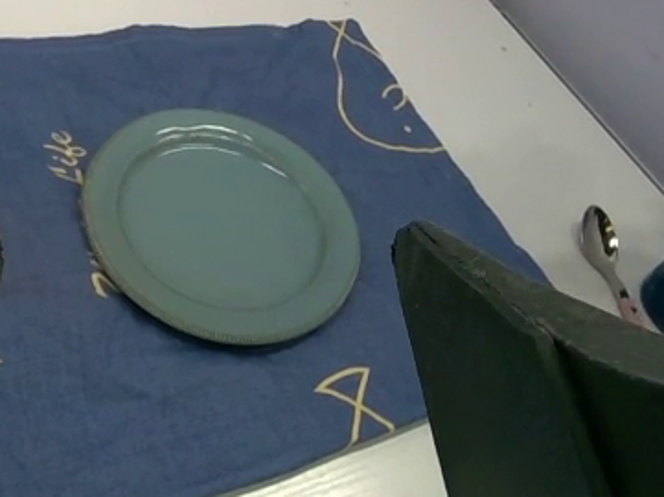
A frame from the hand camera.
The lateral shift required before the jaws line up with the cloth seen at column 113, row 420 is 2.4 in to the left.
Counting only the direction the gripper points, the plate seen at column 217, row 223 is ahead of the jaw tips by 8.8 in.
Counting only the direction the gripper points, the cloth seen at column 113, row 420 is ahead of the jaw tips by 2.5 in.
